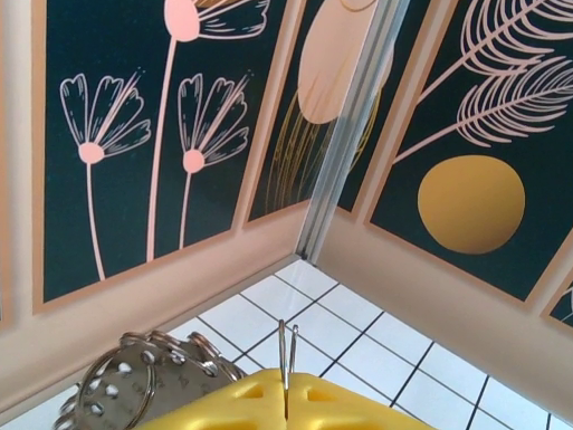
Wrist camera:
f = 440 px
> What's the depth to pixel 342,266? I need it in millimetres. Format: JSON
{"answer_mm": 950}
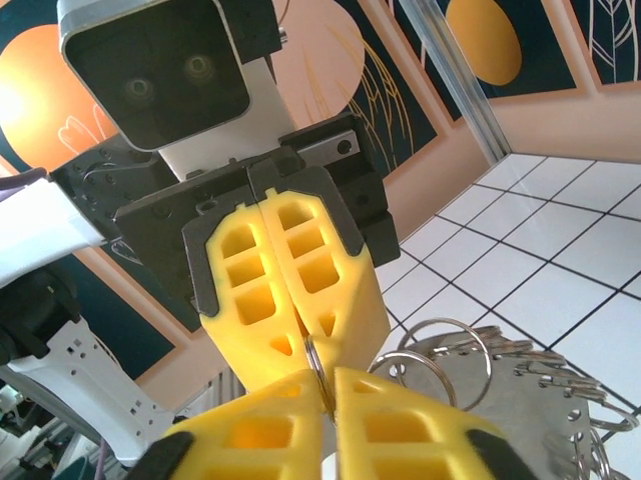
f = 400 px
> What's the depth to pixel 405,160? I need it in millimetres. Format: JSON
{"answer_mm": 821}
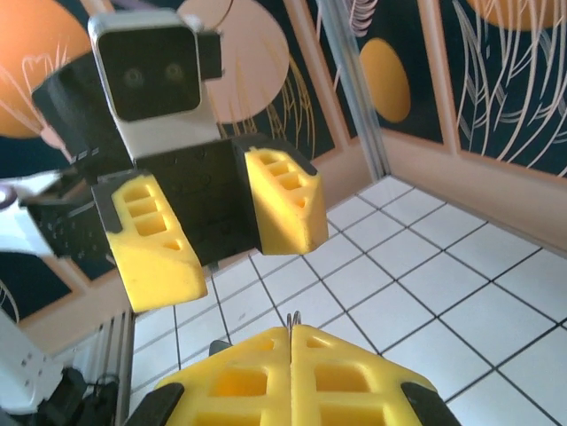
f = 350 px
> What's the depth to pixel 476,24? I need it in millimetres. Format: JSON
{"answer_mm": 471}
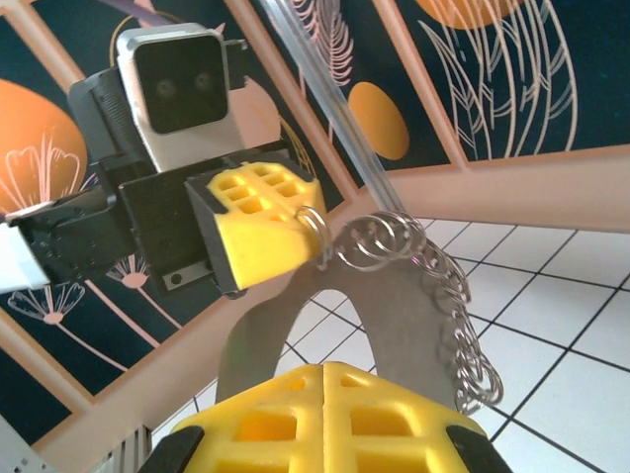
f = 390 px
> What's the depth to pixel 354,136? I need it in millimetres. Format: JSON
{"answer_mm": 895}
